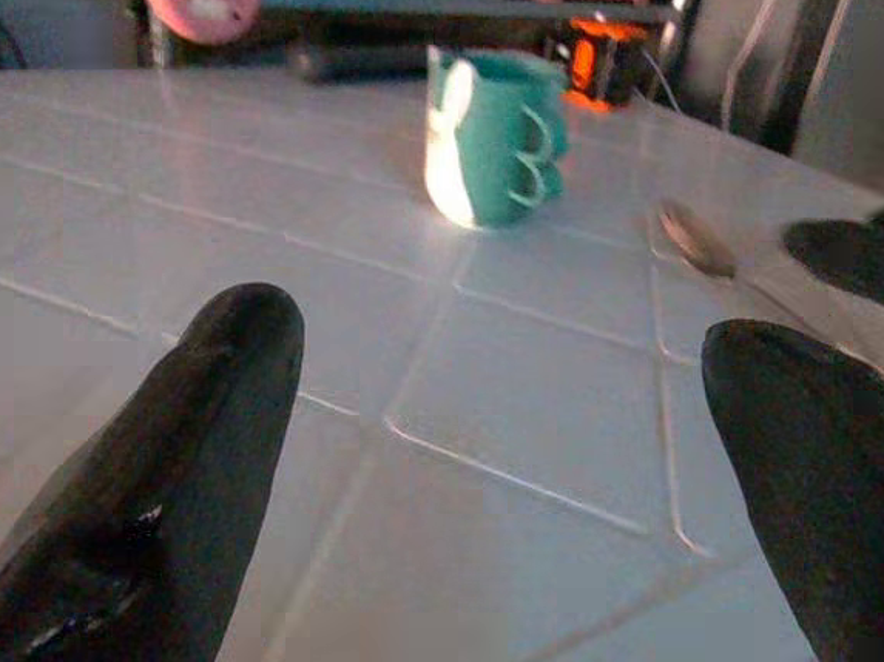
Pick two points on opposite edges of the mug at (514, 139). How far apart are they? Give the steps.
Actual size ≈ 8.3 cm
Opposite edges: (427, 136), (566, 141)
Size in the image = √((566 − 427)² + (141 − 136)²) = 139 px
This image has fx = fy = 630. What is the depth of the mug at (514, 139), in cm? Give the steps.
Distance from the camera = focal length × actual size / size in the image = 630 × 8.3 / 139 = 37.6 cm
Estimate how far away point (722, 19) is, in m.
0.90
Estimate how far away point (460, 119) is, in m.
0.35
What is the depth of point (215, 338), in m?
0.08
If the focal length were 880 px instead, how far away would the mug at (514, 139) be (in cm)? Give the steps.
Distance from the camera = focal length × actual size / size in the image = 880 × 8.3 / 139 = 52.5 cm
